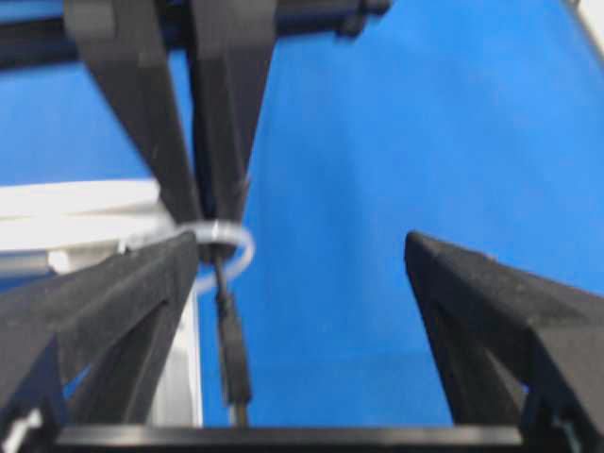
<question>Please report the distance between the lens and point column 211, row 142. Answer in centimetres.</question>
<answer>Seen from the camera, point column 211, row 142 lies at a depth of 17.8 cm.</answer>
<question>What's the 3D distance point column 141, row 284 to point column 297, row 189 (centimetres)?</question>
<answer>Point column 141, row 284 and point column 297, row 189 are 18.8 cm apart.</answer>
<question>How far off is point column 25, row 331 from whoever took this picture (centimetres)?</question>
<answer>The depth of point column 25, row 331 is 8.1 cm.</answer>
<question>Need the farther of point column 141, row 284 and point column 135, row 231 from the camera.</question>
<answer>Between point column 141, row 284 and point column 135, row 231, the object deeper in the scene is point column 135, row 231.</answer>
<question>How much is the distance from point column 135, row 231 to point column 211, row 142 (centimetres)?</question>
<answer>The distance of point column 135, row 231 from point column 211, row 142 is about 7.9 cm.</answer>
